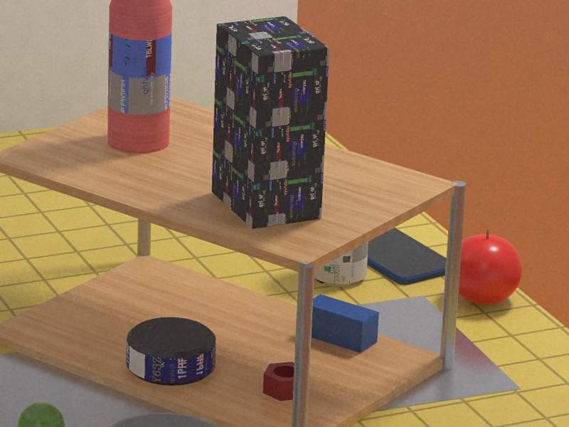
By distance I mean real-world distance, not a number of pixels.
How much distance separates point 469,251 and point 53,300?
423 millimetres

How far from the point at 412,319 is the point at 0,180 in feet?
1.826

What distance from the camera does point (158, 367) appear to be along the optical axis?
2471mm

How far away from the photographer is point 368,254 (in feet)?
9.144

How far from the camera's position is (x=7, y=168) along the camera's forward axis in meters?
2.489

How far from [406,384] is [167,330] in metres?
0.234

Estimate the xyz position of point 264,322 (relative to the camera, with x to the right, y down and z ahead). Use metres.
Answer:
(-0.019, 0.109, 2.616)

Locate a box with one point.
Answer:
(269, 121)

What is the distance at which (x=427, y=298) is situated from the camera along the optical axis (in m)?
2.710

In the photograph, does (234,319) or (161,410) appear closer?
(161,410)

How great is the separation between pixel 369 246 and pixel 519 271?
19.5cm

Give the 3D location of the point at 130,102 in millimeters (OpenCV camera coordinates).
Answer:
(-147, -106, 2508)

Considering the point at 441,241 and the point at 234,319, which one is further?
the point at 441,241

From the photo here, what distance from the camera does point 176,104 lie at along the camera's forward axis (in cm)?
265.5

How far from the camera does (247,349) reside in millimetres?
2560

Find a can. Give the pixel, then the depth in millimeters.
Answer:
(171,351), 2470 millimeters

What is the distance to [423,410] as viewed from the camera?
8.130 ft

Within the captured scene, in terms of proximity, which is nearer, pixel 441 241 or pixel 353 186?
pixel 353 186

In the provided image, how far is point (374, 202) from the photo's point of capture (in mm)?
2439
